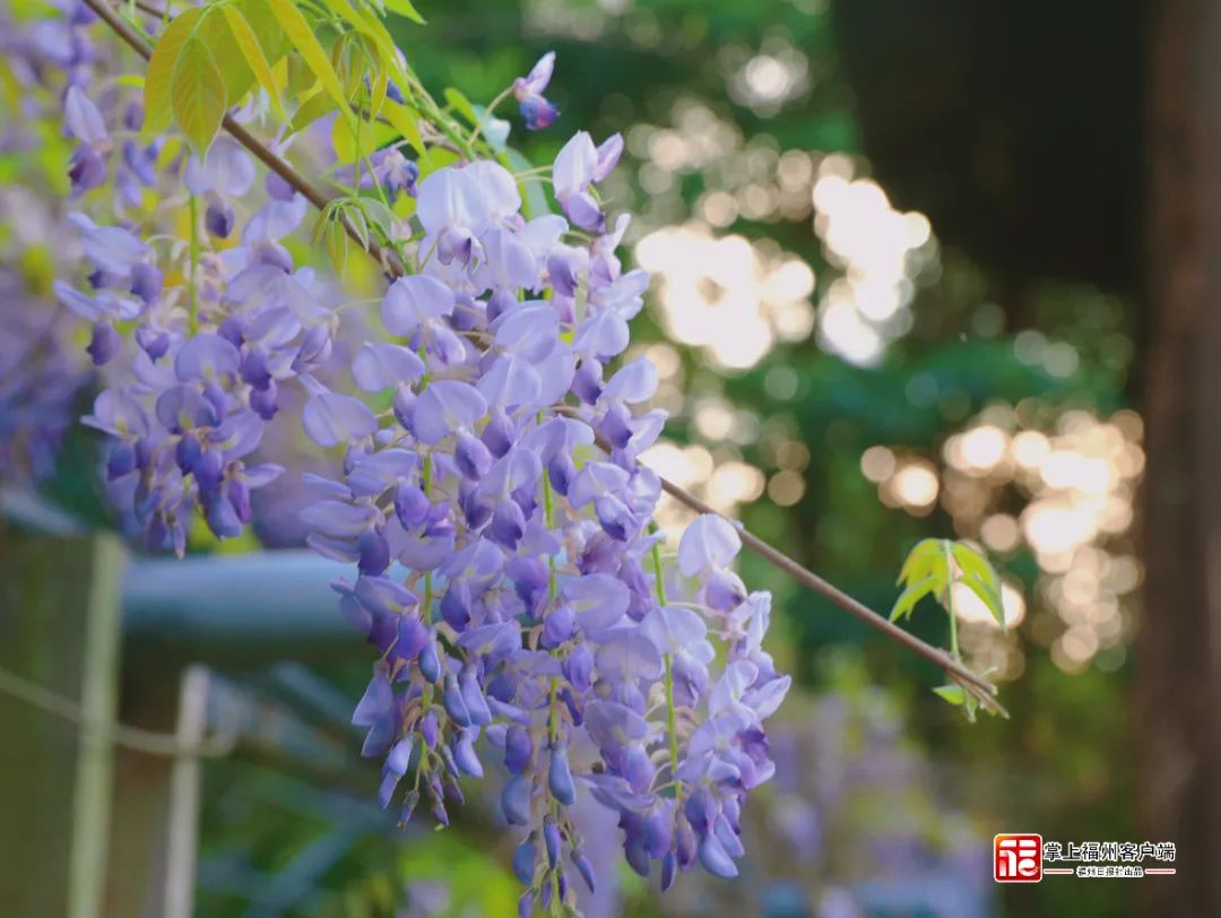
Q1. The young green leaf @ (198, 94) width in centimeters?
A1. 1.6 centimetres

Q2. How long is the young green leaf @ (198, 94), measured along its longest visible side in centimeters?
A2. 3.6 centimetres

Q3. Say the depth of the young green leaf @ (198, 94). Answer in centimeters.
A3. 60.3 centimetres

